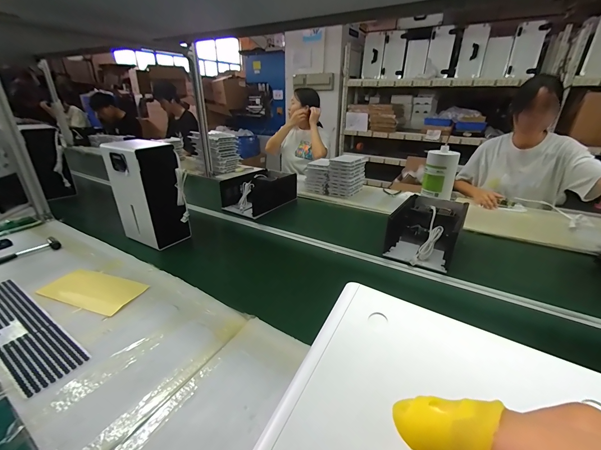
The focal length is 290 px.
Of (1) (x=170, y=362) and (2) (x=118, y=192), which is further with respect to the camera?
(2) (x=118, y=192)

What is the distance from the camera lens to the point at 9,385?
0.542 meters

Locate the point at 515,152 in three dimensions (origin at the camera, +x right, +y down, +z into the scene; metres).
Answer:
(1.014, -0.343, 1.342)

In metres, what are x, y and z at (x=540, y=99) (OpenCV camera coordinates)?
(0.959, -0.505, 1.142)

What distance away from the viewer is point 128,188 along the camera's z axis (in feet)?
3.136

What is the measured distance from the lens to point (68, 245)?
1023mm

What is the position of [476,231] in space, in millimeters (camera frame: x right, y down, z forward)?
(706, 28, 1139)

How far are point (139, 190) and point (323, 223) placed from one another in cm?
88.4

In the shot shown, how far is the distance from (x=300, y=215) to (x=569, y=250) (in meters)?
1.091

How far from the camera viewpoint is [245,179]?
146.1 cm

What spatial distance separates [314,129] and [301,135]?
0.185 meters

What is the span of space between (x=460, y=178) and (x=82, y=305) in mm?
1778

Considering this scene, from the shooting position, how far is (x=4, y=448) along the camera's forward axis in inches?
17.84

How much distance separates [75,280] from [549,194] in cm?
190.3

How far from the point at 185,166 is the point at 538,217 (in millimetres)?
2255

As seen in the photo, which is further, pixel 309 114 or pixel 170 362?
pixel 309 114

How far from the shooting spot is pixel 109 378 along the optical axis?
55.1cm

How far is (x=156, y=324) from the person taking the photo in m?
0.682

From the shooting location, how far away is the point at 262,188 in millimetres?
1330

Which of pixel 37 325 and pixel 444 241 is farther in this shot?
pixel 444 241

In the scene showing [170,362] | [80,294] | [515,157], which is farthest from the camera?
[515,157]

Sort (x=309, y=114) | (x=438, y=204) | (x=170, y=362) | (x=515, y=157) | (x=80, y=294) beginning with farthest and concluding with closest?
(x=309, y=114) → (x=515, y=157) → (x=438, y=204) → (x=80, y=294) → (x=170, y=362)

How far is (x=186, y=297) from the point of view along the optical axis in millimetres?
751
